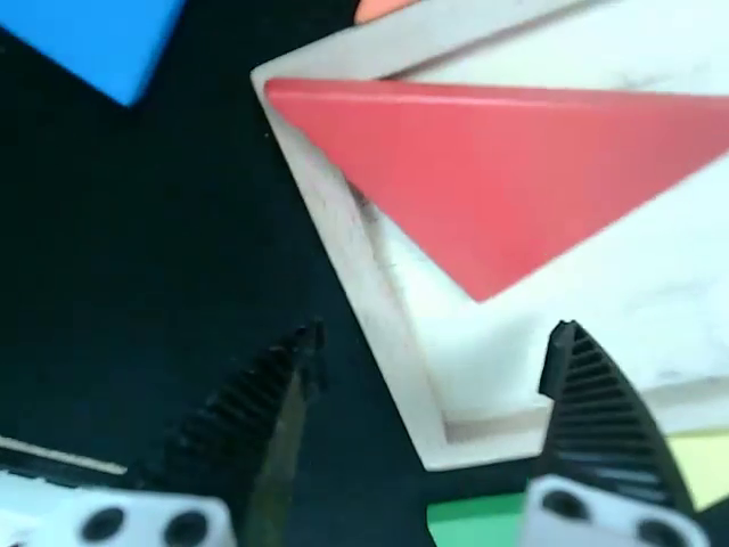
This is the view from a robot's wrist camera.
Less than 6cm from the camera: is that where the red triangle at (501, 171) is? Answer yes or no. no
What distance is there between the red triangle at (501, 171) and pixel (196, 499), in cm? Straight line: 8.4cm.
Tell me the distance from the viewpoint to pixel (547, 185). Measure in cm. Maybe 11.1cm.
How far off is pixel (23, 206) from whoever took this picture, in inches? 5.0in from the camera.
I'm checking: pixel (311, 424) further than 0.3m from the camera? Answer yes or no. no
